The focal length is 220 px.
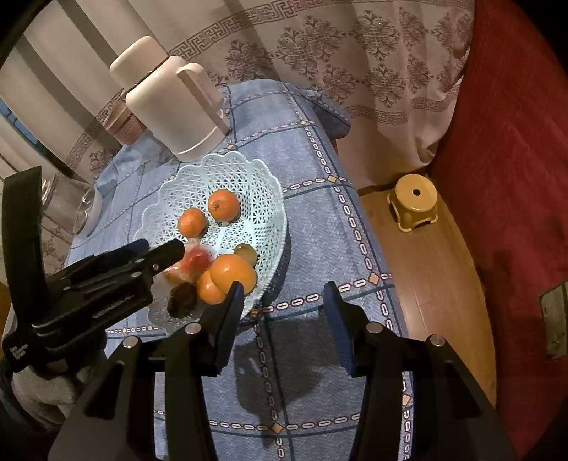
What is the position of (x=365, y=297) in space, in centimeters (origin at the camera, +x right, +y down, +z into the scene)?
(7.9, 6.2, 18.9)

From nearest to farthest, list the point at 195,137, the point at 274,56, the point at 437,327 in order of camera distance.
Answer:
the point at 195,137
the point at 274,56
the point at 437,327

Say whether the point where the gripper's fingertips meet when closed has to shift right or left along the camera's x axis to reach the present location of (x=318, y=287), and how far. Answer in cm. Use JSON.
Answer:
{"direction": "right", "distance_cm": 3.5}

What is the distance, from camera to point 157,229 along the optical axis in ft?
0.894

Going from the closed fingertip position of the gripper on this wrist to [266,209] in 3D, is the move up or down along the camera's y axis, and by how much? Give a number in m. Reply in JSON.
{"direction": "up", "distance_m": 0.062}

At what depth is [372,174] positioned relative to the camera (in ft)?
2.763

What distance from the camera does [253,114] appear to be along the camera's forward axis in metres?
0.358

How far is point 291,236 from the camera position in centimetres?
23.9

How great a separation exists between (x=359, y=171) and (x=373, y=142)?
16.1 cm

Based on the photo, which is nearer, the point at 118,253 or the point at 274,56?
the point at 118,253

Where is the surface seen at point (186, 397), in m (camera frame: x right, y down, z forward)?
(-0.027, 0.048, 0.045)

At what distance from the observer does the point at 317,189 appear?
0.255m

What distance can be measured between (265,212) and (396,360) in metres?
0.204

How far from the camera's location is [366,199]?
974 millimetres

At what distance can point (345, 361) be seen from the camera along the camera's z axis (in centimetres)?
7.1

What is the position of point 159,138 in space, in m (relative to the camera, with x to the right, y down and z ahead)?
(-0.220, -0.170, 0.324)

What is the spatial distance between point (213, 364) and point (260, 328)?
0.498ft

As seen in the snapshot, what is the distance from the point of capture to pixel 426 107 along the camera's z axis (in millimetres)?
536

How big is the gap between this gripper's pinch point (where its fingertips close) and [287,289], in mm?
89

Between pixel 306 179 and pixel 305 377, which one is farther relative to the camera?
pixel 306 179

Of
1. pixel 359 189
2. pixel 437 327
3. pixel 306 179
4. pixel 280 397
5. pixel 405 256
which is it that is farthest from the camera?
pixel 359 189

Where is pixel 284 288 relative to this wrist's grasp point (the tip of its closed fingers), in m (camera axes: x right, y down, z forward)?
(0.002, 0.021, 0.088)

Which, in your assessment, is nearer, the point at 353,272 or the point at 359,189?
the point at 353,272

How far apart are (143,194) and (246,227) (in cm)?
28.1

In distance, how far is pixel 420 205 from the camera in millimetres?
759

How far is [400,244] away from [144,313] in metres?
0.922

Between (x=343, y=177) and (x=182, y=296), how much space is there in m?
0.235
